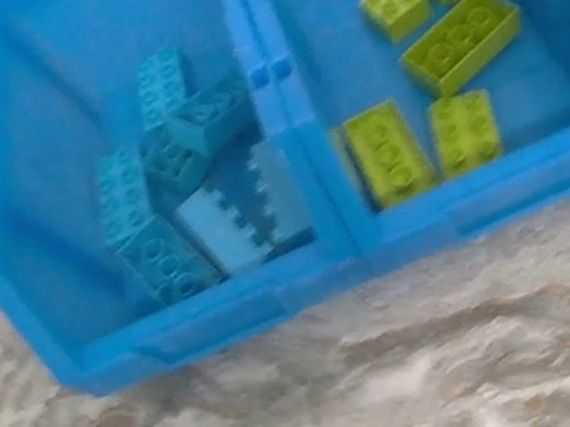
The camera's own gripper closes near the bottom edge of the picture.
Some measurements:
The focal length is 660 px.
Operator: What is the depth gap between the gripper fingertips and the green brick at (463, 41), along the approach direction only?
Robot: 11.6 inches.
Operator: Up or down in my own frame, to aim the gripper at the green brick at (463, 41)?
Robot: Down.
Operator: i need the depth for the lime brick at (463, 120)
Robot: 14.0 inches.
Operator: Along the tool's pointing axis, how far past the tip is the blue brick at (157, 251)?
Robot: 9.5 inches.
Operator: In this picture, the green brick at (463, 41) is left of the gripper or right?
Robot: Right.
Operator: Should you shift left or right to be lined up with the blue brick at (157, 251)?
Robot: Left.
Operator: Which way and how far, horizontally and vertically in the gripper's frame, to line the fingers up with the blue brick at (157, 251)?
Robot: Left: 3.4 inches, down: 5.3 inches.
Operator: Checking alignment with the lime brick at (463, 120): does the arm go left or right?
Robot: Right.
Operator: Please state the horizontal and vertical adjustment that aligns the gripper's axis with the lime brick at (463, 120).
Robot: Right: 3.2 inches, down: 2.5 inches.
